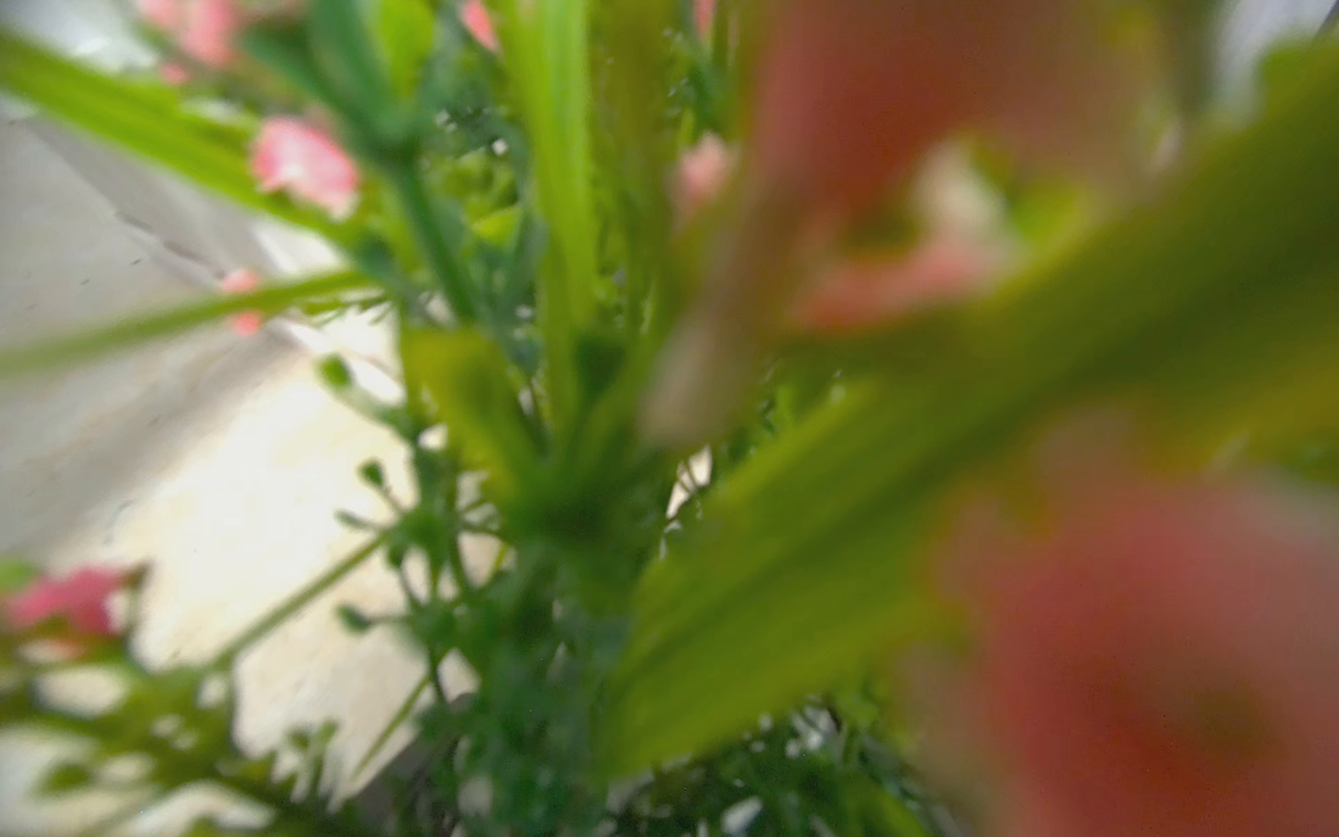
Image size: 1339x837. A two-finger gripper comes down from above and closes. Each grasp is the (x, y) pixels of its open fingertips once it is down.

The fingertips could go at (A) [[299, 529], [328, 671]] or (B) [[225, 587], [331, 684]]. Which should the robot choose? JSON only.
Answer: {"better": "B", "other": "slips"}

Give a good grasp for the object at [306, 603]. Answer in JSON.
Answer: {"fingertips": [[196, 706], [411, 505]]}

